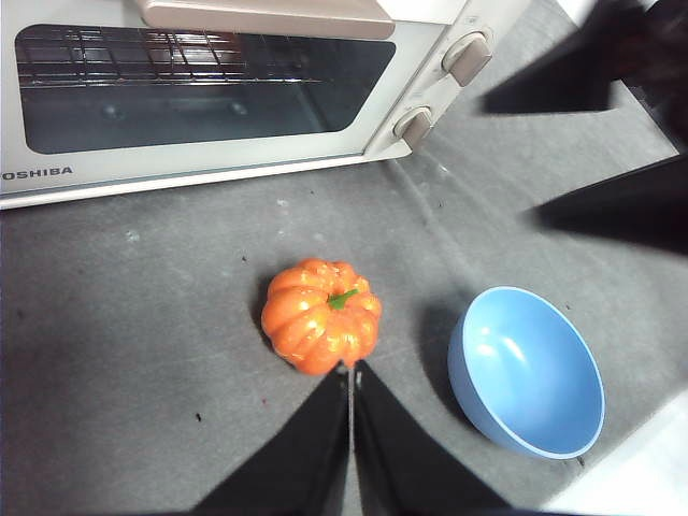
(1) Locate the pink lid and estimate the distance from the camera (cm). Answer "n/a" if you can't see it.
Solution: n/a
